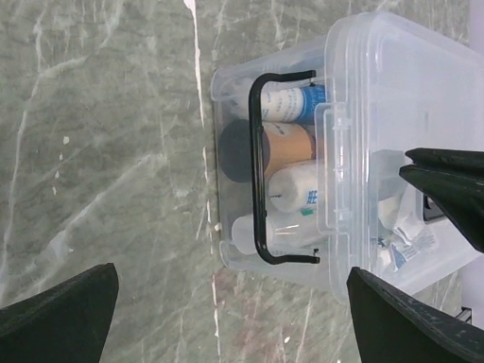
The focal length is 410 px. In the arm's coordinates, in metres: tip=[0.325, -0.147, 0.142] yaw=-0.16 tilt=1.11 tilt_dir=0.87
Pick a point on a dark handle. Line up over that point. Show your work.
Dark handle: pixel (297, 76)
Going straight down, the gripper lands at: (79, 252)
Gap right in the picture: about 0.085 m
Gap up in the picture: about 0.103 m
Picture right, in the arm's axes = (cos(yaw), sin(yaw)) = (cos(-0.16), sin(-0.16)) = (0.987, -0.159)
Picture up, in the arm's axes = (-sin(yaw), cos(yaw)) = (0.159, 0.987)
Move = gap right * picture right + gap up * picture up = 0.085 * (0.987, -0.159) + 0.103 * (0.159, 0.987) = (0.100, 0.088) m
Target = tip + move = (0.325, -0.147) + (0.100, 0.088) = (0.425, -0.059) m
Length of the move = sqrt(0.100^2 + 0.088^2) = 0.133 m
Lined up already (within 0.02 m)? 0.133 >= 0.02, so no
